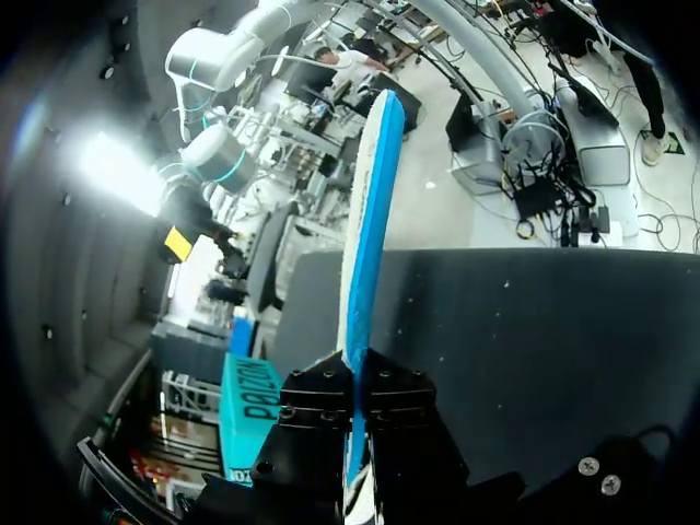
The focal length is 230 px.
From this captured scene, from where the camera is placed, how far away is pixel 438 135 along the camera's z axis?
1494mm

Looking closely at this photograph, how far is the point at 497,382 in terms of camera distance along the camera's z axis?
0.16m

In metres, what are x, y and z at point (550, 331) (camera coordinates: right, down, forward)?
(0.158, 0.051, 0.134)

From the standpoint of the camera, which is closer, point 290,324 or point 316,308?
point 316,308

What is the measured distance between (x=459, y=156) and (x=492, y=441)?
3.251ft

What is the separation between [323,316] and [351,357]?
39.4cm

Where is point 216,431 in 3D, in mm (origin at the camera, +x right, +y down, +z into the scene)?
(-2117, 2446, 2342)

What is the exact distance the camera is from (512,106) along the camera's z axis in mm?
545

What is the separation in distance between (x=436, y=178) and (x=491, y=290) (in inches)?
54.89

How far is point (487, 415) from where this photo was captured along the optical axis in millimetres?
152

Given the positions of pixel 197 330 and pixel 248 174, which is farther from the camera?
pixel 197 330

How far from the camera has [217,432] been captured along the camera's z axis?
2.35m

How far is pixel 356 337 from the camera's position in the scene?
0.09 metres

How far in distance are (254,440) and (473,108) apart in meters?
1.41

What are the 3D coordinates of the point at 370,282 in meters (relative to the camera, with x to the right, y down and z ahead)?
(0.005, 0.005, 0.087)

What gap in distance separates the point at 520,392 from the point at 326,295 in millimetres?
410

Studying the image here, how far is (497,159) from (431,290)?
77.7cm

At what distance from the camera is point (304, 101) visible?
1.79 m

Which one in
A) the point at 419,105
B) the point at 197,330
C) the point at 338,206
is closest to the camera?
the point at 197,330

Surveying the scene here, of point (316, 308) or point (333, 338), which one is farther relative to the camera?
point (316, 308)

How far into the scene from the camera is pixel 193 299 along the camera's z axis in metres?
3.90

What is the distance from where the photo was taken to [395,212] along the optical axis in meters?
1.66

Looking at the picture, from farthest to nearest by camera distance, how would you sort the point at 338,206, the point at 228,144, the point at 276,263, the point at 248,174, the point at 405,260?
the point at 338,206 → the point at 276,263 → the point at 248,174 → the point at 228,144 → the point at 405,260
